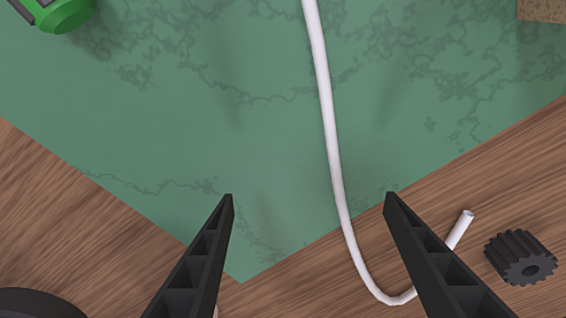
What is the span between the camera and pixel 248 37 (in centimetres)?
12.7

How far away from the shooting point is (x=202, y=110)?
0.145 m

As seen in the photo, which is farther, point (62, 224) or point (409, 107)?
point (62, 224)

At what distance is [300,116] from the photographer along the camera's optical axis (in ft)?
0.477

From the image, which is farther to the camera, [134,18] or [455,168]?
[455,168]

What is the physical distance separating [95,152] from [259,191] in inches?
3.72

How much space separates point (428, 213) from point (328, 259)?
73 millimetres

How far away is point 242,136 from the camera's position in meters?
0.152

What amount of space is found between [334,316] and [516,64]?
213 millimetres

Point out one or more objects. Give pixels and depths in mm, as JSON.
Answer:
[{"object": "gear", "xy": [520, 255], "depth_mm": 168}]

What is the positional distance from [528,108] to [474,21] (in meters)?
0.056

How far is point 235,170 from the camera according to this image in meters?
0.163

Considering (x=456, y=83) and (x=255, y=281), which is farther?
(x=255, y=281)

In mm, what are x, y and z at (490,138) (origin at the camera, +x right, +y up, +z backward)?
(111, 11, -152)

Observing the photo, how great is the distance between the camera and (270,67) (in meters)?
0.133

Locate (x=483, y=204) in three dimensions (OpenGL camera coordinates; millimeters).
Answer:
(124, -28, -174)

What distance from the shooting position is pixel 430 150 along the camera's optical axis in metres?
0.155

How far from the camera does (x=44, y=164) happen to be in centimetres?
16.3
